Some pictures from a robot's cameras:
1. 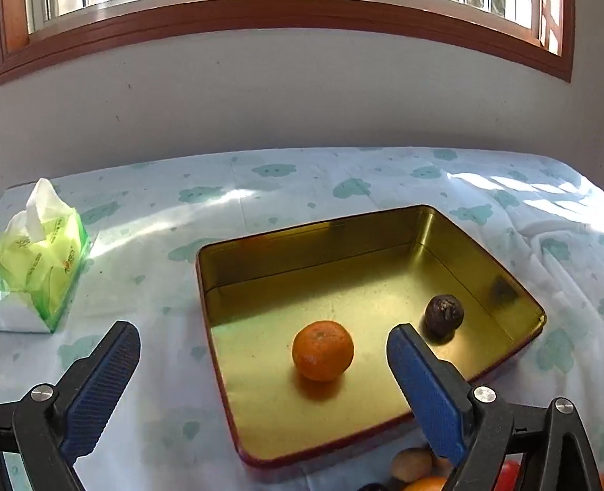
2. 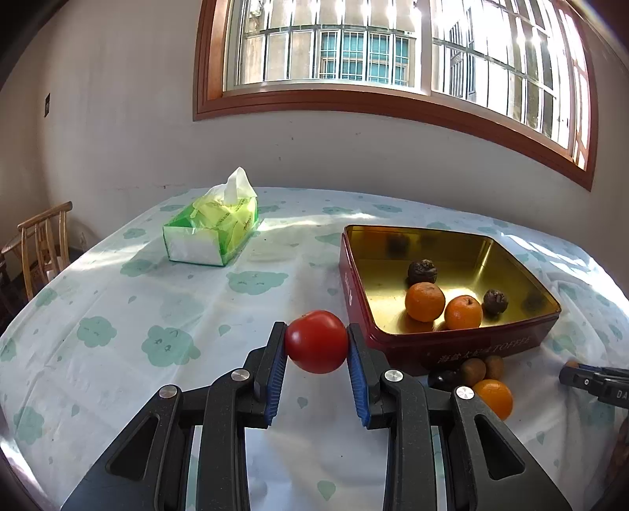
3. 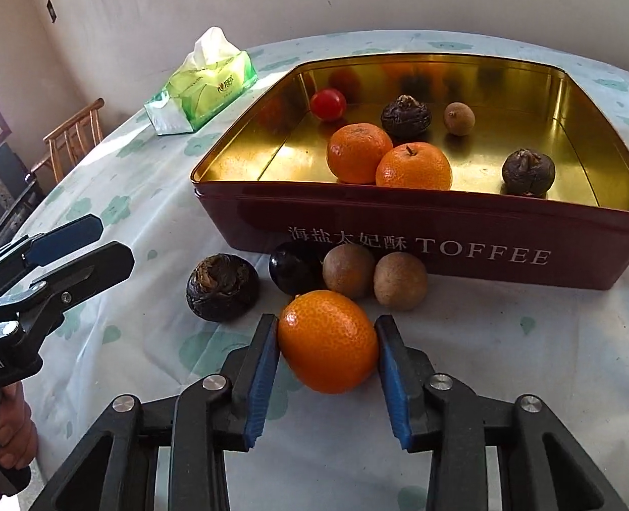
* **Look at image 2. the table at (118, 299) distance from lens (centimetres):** 21.7
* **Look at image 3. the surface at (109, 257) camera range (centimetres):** 11.9
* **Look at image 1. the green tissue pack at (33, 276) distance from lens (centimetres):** 20.5
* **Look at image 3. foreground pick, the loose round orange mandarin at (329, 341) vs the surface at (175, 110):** loose round orange mandarin at (329, 341)
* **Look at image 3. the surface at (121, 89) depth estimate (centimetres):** 136.3
